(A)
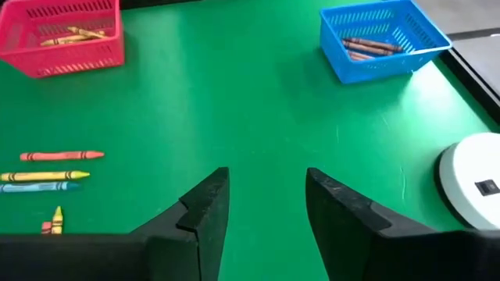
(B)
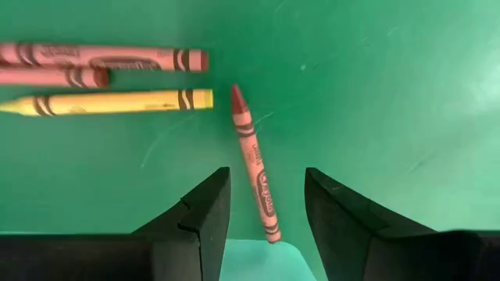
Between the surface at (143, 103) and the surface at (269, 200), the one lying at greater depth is the surface at (269, 200).
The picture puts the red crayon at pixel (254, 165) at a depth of 5.0 inches.
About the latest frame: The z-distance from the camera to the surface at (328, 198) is 3.3 inches.
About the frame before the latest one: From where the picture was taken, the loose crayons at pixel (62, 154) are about 11.8 inches away.
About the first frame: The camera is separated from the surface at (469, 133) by 13.1 inches.
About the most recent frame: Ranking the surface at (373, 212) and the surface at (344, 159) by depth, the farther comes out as the surface at (344, 159).
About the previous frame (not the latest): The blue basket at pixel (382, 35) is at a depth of 16.6 inches.
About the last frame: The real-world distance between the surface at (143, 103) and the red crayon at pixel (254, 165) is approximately 2.3 inches.
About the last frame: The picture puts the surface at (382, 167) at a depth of 5.5 inches.
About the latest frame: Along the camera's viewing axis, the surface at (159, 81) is 4.5 inches out.
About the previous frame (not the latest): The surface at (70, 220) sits 10.4 inches from the camera.
